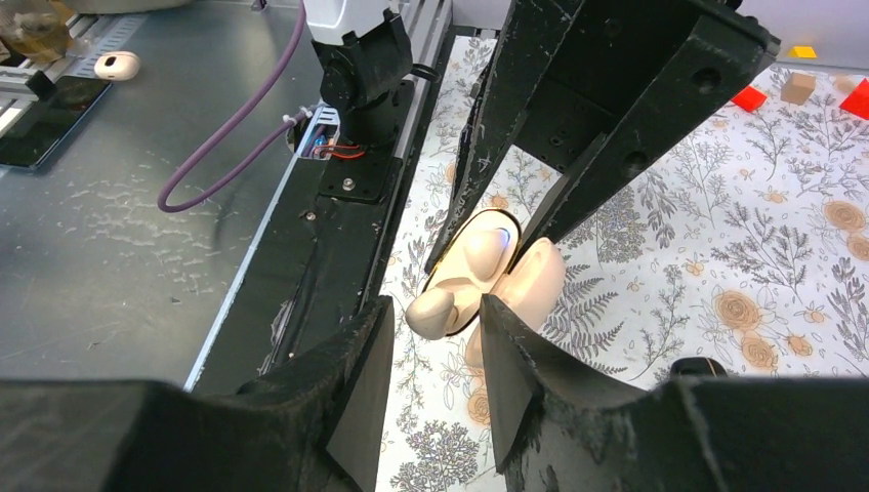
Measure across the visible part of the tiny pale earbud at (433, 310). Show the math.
Actual size ≈ 1.8 cm
Opposite edges: (417, 333), (448, 290)
Size in pixels = √((448 - 417)² + (333 - 290)²) = 53 px
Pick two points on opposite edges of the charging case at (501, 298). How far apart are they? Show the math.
Actual size ≈ 4.3 cm
Opposite edges: (441, 259), (542, 324)
Size in pixels = √((542 - 441)² + (324 - 259)²) = 120 px
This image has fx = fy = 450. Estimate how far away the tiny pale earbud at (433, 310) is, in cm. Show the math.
Depth = focal length × actual size / size in pixels = 450 × 1.8 / 53 = 15.3 cm
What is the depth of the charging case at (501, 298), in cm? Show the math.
Depth = focal length × actual size / size in pixels = 450 × 4.3 / 120 = 16.1 cm
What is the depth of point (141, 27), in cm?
67.6
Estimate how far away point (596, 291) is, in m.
0.42
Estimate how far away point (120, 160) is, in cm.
52.9
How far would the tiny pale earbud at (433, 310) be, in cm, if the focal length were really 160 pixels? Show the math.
Depth = focal length × actual size / size in pixels = 160 × 1.8 / 53 = 5.4 cm
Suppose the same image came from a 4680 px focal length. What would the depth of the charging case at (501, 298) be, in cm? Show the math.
Depth = focal length × actual size / size in pixels = 4680 × 4.3 / 120 = 167.7 cm
